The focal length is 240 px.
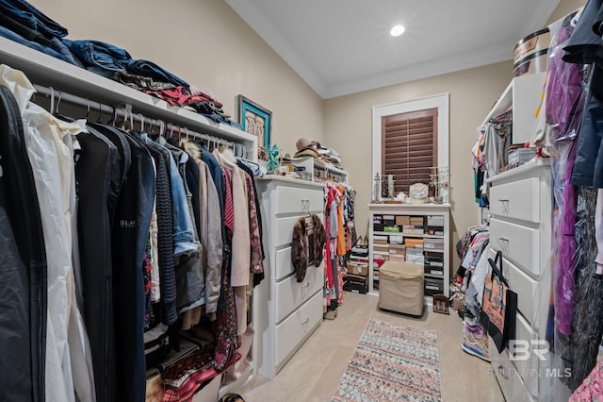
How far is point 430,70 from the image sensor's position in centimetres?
305

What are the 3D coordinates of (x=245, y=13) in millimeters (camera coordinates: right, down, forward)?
(-486, -1623, 2107)

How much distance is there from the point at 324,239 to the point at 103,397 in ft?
5.54

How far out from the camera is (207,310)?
1.08 metres

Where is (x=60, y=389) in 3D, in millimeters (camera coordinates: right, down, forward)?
(-568, 444, 573)

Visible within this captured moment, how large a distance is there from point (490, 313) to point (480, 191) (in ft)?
4.37

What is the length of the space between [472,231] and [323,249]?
4.63 feet

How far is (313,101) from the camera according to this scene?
3457mm

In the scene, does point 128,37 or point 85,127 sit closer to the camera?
point 85,127

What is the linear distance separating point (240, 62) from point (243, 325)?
2063mm

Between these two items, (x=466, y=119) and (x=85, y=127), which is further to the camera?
(x=466, y=119)

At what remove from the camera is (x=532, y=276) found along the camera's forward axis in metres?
1.05

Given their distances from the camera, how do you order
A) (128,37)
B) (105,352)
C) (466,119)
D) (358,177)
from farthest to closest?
(358,177) > (466,119) > (128,37) > (105,352)

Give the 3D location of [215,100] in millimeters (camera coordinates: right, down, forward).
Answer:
(-506, -589, 1425)

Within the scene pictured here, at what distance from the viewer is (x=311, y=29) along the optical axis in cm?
243

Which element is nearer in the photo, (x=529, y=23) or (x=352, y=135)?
(x=529, y=23)

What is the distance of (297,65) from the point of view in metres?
2.94

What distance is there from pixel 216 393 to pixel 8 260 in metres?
1.22

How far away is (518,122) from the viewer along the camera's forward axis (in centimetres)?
137

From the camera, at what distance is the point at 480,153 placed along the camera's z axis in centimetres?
212

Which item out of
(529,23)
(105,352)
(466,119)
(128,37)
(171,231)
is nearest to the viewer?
(105,352)

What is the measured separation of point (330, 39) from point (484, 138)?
5.87 ft

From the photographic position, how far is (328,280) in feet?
8.15
